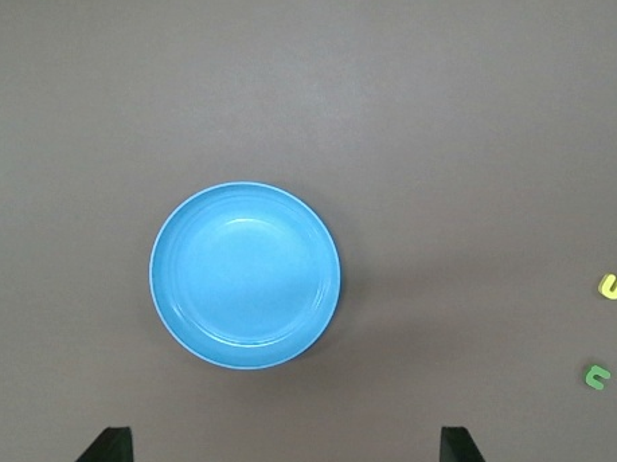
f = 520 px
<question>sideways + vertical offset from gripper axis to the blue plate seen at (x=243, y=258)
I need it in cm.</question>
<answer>7.3 left and 0.9 up</answer>
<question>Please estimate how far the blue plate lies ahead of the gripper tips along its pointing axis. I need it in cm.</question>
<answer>39.3</answer>
